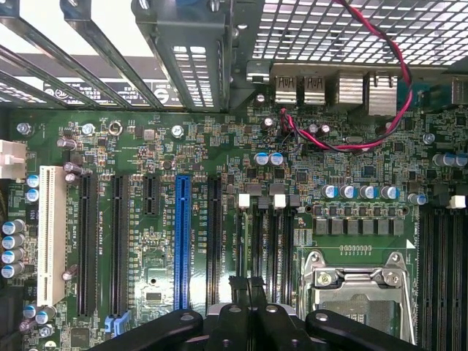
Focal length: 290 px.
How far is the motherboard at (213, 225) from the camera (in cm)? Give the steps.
Actual size ≈ 26.9 cm
Opposite edges: (24, 230), (418, 221)
Size in pixels = √((418 − 24)² + (230 − 221)²) = 394 px
Depth = focal length × actual size ÷ size in pixels = 290 × 26.9 ÷ 394 = 19.8 cm
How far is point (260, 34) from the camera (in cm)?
13.1
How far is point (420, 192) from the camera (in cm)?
19.9
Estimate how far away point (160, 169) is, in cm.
19.4
